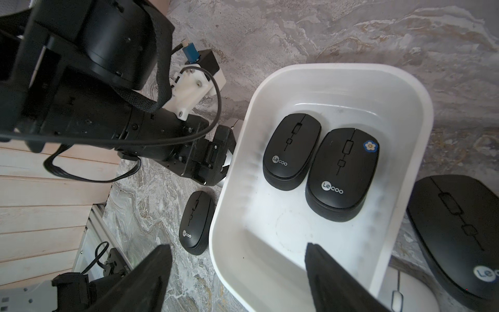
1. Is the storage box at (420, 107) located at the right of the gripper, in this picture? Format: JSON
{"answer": true}
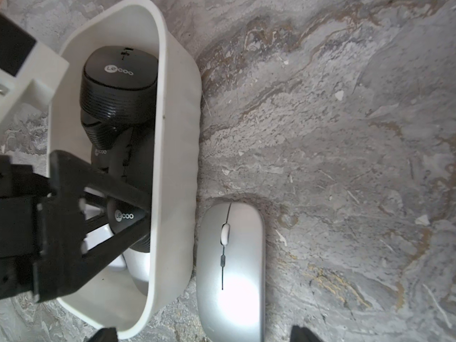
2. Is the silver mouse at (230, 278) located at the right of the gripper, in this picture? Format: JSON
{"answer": true}
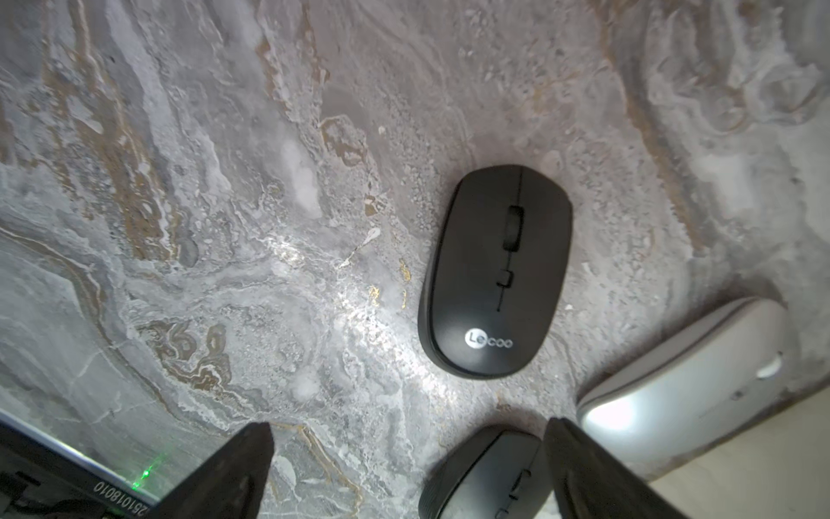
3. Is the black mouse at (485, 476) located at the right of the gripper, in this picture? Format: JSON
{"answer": true}
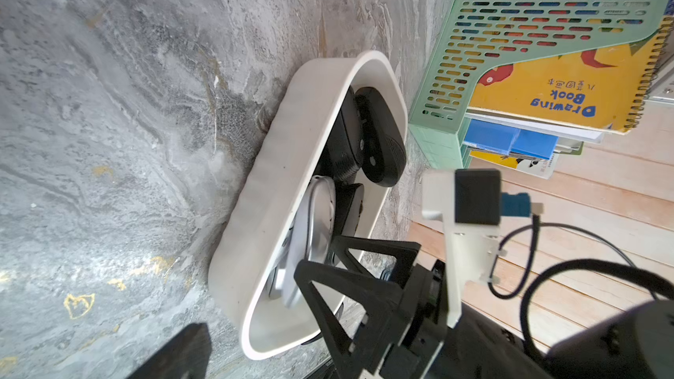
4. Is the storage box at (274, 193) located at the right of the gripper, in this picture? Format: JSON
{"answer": false}
